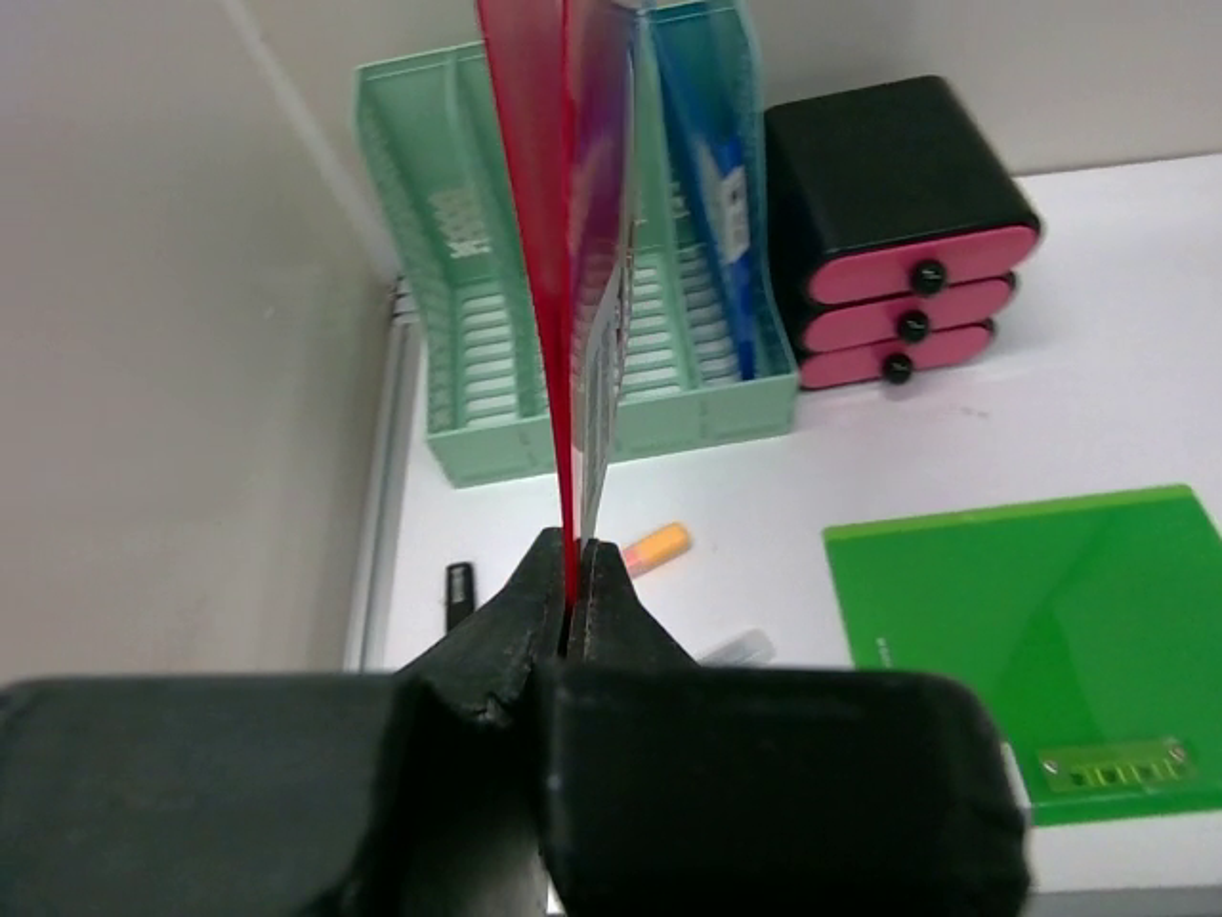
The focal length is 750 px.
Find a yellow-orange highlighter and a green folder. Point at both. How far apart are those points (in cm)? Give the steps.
Yellow-orange highlighter: at (669, 543), depth ≈ 64.9 cm
Green folder: at (1075, 610), depth ≈ 58.8 cm
Offset in the image plane ≈ 32.1 cm
Depth offset = 64.9 − 58.8 = 6.1 cm
Distance = √(offset in the image plane² + depth offset²) = √(32.1² + 6.1²) = 32.7 cm
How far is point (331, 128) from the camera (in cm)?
76.3
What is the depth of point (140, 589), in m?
0.45
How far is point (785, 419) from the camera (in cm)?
68.6
